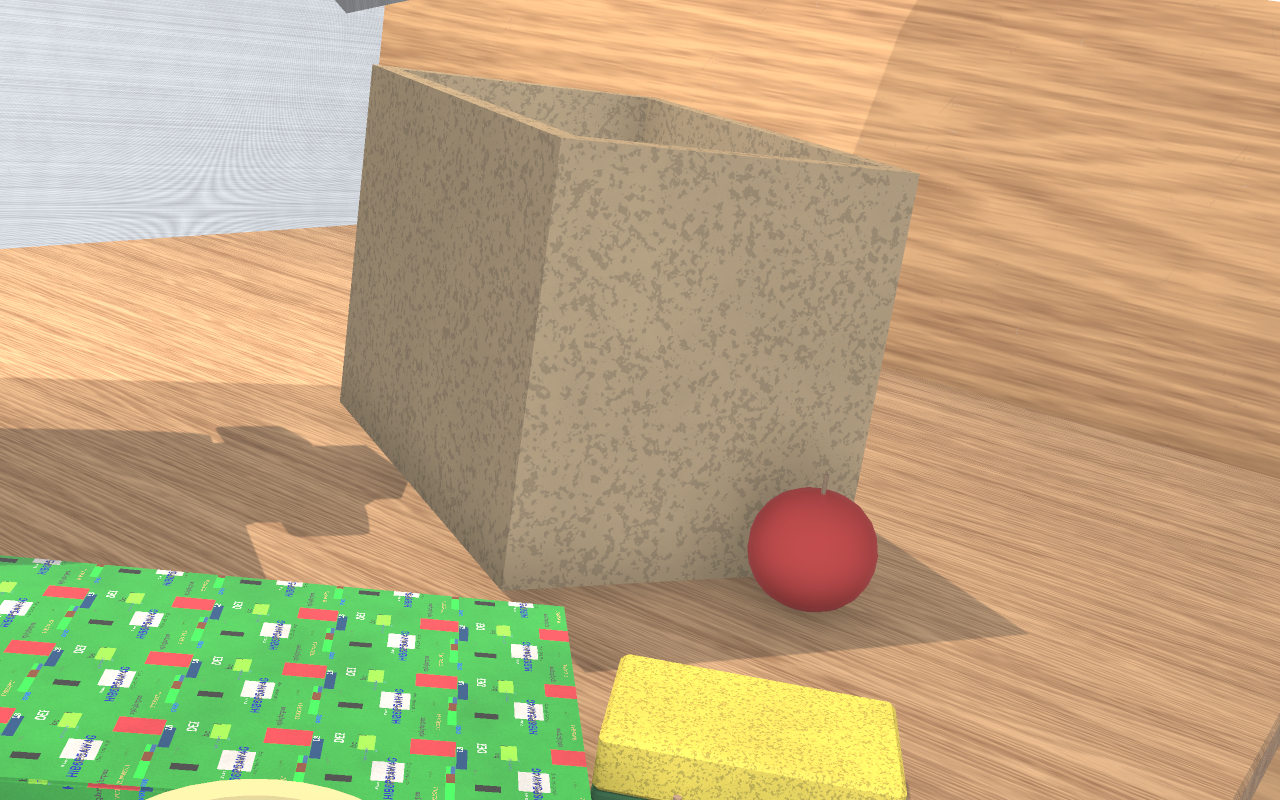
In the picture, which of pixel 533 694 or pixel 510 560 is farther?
pixel 510 560

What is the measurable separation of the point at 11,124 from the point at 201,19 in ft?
1.90

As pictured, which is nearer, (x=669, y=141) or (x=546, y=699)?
(x=546, y=699)

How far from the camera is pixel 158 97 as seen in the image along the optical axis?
383.3 cm

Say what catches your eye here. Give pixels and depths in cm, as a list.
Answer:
- sponge [741, 739]: 53.7 cm

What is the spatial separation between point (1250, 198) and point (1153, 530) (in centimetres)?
31.4

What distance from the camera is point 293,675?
54.9 cm

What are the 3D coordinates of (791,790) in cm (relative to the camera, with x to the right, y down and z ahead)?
(5.4, 14.0, 52.1)

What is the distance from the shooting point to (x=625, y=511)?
28.44 inches

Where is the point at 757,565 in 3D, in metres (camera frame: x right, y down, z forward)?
(0.059, 0.082, 0.723)

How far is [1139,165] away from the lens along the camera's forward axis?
115.0cm

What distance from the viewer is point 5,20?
137.70 inches

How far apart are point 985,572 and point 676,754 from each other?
35.9 centimetres

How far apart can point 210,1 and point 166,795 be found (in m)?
3.77

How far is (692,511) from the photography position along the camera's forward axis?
74.0cm

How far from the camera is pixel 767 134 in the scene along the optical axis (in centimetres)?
84.1

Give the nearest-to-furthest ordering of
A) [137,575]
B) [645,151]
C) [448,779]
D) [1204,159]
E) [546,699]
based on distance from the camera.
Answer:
[448,779] → [546,699] → [137,575] → [645,151] → [1204,159]

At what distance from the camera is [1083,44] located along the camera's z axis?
1.16 m
